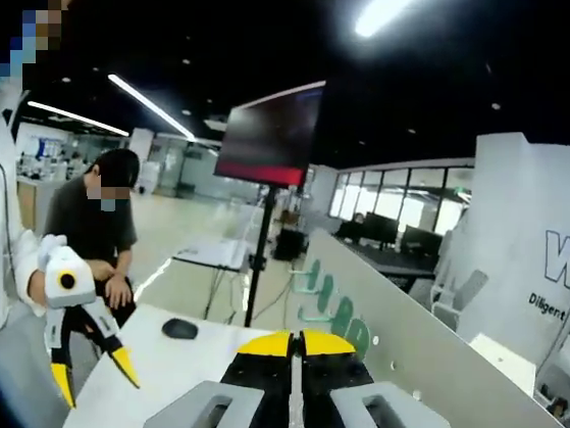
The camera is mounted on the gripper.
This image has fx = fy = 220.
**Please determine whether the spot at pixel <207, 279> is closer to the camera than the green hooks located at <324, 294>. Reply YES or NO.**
NO.

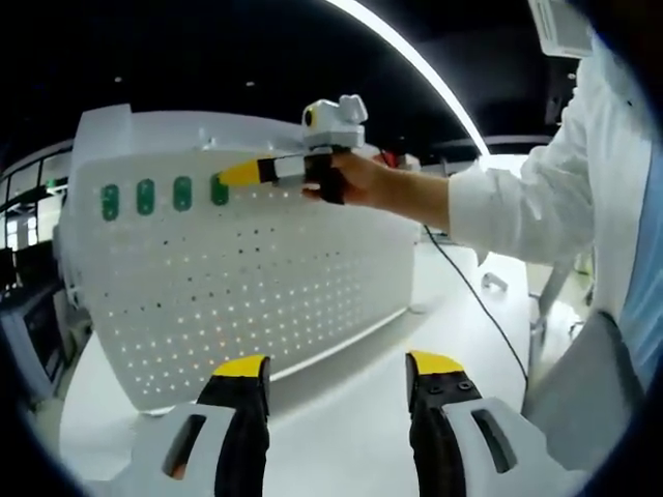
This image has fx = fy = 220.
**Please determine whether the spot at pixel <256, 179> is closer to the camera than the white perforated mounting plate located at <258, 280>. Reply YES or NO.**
YES.

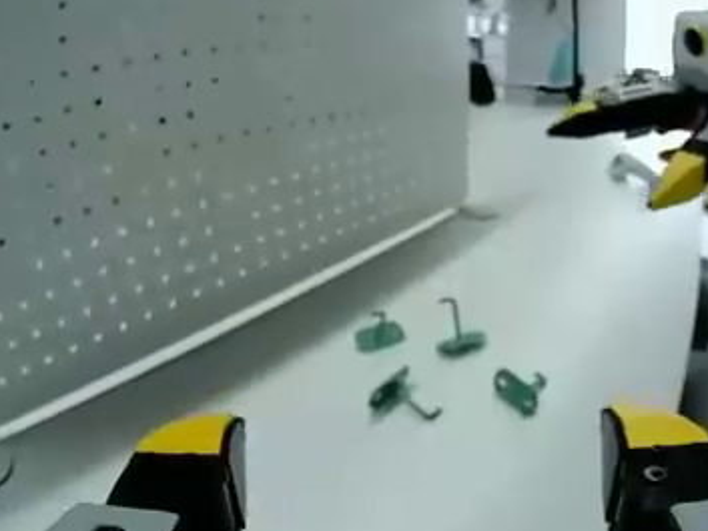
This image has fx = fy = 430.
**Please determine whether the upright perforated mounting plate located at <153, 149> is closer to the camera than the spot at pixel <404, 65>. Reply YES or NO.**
YES.

